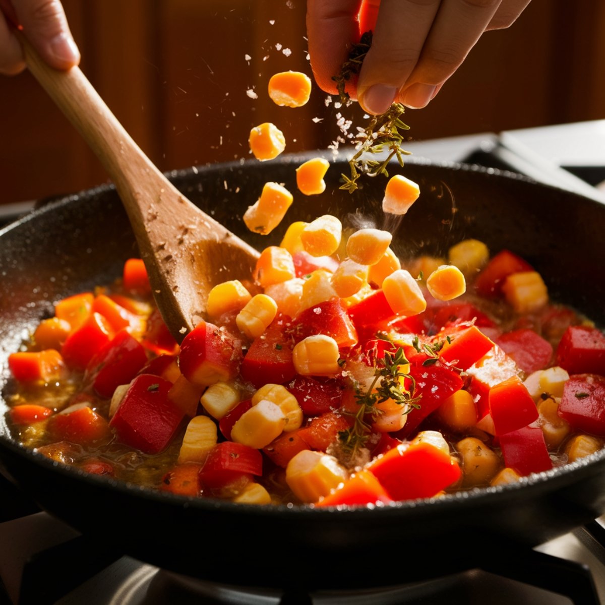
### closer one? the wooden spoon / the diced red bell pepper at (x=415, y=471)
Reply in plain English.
The diced red bell pepper, it seems.

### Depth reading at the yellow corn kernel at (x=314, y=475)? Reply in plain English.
363 mm, roughly.

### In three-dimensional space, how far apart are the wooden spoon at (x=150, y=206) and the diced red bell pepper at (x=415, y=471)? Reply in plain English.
About 164 mm apart.

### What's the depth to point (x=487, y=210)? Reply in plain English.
Depth: 534 mm.

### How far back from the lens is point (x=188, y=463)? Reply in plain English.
Maybe 400 mm.

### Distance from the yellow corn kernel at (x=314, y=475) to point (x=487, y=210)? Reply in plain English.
Estimated: 212 mm.

